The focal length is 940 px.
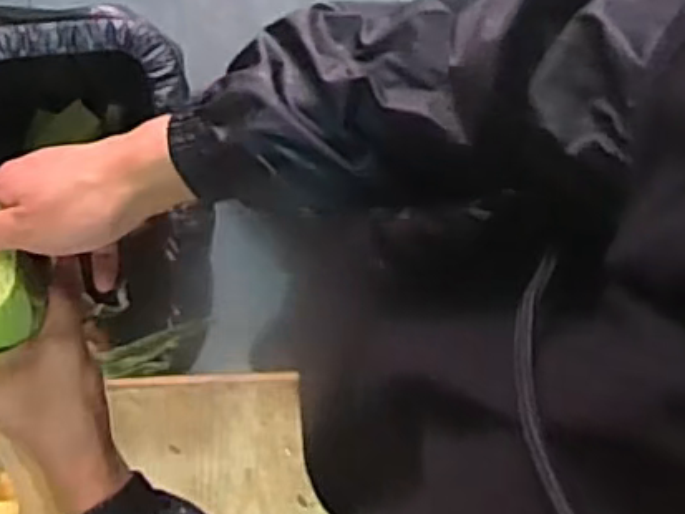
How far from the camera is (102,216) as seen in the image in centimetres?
46.6

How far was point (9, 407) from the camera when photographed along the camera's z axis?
50.9 cm

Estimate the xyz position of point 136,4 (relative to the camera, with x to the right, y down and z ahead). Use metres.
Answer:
(-0.355, -0.437, 1.567)

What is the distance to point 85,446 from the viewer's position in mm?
523

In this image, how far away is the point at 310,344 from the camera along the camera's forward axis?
63.6 centimetres

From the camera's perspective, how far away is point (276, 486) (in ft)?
2.743

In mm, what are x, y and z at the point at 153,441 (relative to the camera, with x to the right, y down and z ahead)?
(-167, 162, 814)

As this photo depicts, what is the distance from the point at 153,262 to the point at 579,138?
751 millimetres

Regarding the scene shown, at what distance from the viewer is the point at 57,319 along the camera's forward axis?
1.718 ft

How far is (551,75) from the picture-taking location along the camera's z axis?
1.154 feet

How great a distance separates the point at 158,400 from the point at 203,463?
0.069m

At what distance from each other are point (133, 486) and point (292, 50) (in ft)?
0.880

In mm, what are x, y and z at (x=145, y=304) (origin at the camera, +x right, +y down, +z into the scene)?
(-224, 54, 1041)

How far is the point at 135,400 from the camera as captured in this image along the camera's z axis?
31.74 inches

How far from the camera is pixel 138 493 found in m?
0.533
